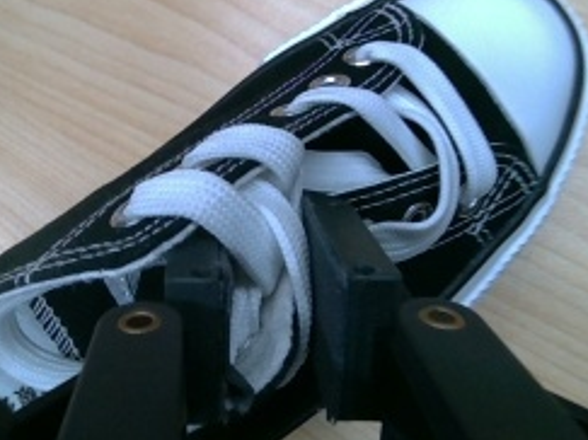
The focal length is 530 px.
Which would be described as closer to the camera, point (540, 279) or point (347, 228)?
point (347, 228)

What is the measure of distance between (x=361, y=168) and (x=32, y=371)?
3.45 inches

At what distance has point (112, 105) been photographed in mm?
184

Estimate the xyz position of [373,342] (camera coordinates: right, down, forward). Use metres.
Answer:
(0.011, 0.017, 0.077)

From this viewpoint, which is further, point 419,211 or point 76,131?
point 76,131

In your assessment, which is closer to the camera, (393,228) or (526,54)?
(393,228)

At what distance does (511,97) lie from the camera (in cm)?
14.5

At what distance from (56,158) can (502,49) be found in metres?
0.15

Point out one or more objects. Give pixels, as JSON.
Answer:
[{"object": "sneaker", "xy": [378, 134]}]

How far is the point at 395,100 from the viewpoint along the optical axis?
0.416 ft

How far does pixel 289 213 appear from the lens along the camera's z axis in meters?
0.10

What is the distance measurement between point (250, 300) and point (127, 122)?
0.373 ft

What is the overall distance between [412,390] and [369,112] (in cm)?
6.9

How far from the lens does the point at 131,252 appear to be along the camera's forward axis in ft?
0.28

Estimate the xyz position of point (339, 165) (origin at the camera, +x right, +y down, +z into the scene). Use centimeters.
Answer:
(1.1, -1.3, 13.0)

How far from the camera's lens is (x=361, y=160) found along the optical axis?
0.13 metres

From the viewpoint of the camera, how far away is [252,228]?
3.63 inches

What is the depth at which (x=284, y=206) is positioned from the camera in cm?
10.0
